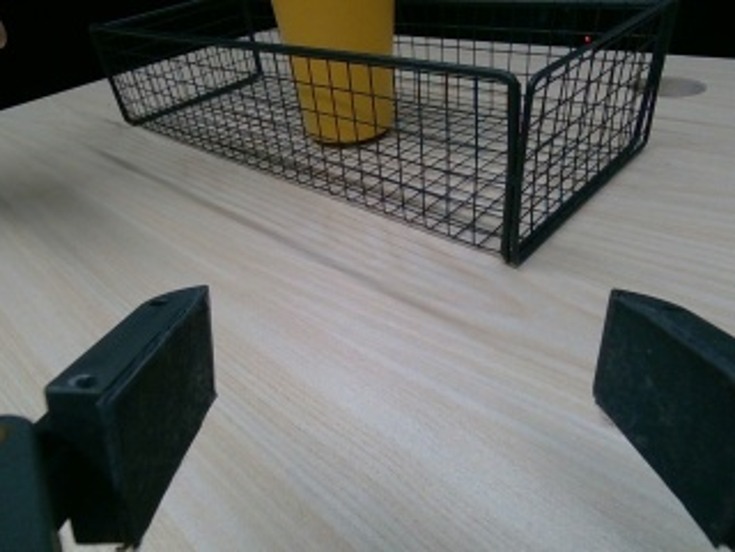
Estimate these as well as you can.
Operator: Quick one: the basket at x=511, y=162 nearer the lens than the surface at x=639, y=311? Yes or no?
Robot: no
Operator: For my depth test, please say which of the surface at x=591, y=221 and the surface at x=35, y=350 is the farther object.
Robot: the surface at x=591, y=221
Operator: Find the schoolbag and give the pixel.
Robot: no schoolbag in view
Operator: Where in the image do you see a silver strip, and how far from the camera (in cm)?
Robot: not in this picture
